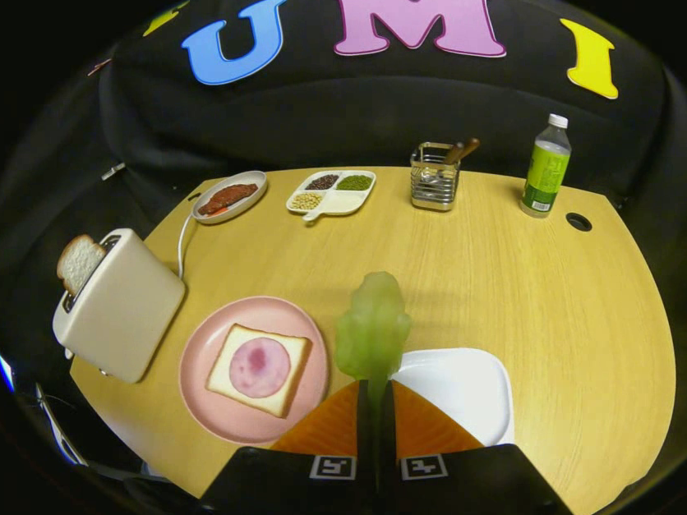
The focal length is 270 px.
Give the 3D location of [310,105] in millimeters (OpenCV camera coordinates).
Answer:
(-94, -423, 553)

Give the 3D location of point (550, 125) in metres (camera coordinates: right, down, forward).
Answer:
(0.294, -0.241, 0.264)

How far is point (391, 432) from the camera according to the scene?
0.083 m

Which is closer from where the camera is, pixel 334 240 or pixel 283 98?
pixel 334 240

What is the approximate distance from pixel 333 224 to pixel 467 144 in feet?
0.856

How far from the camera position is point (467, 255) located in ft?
1.138

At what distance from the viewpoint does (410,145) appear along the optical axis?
1.896ft

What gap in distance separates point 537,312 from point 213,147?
36.28 inches

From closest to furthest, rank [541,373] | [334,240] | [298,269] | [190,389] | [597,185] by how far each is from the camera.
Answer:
[541,373], [190,389], [298,269], [334,240], [597,185]

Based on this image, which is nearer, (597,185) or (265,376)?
(265,376)

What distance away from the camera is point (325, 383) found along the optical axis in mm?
237

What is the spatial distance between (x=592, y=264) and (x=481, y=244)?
0.639ft

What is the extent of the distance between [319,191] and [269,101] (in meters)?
0.345

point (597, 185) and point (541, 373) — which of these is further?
point (597, 185)

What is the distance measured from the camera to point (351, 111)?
54.5 centimetres

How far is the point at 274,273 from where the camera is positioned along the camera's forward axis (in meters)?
0.398

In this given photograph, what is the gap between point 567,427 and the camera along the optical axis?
0.472 ft

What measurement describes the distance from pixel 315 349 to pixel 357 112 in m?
0.571

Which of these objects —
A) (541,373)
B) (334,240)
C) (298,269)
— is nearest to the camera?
(541,373)

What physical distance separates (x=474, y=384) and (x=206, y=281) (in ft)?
1.411

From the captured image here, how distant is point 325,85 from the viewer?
0.502m

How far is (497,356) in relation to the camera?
0.766ft

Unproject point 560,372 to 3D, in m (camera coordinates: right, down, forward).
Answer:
(0.231, 0.139, 0.194)
